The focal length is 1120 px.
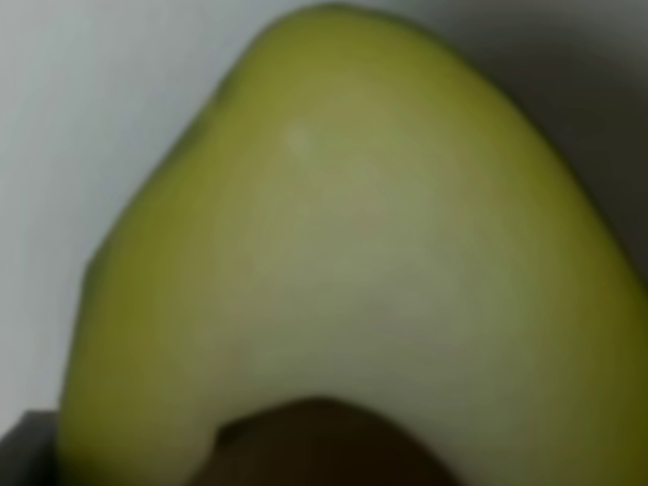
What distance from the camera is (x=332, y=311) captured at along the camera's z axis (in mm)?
89

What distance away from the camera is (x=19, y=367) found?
13.4 cm

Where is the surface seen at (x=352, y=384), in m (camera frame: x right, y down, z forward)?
(0.002, 0.011, 0.089)

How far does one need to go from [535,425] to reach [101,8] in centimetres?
6.3

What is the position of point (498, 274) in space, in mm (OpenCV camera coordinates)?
(13, 2, 86)

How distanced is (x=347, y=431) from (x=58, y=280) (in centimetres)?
5.3

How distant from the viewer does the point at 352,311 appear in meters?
0.089

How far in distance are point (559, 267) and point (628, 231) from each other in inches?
1.49

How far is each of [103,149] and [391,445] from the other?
53 millimetres

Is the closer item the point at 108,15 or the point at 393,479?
the point at 393,479

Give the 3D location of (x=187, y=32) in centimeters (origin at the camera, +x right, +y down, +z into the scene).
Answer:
(-1.4, -2.2, 11.7)

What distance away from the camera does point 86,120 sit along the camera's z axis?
12.2 cm

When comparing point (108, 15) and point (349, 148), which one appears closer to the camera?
point (349, 148)

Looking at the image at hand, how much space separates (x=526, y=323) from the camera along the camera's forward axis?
0.086 m

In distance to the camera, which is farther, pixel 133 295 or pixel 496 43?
pixel 496 43

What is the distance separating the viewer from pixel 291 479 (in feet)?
0.282

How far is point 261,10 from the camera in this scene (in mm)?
116

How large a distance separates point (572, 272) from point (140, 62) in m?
0.055

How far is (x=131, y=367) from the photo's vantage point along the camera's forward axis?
0.308 feet

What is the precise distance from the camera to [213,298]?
91mm

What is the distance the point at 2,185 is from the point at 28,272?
11 mm
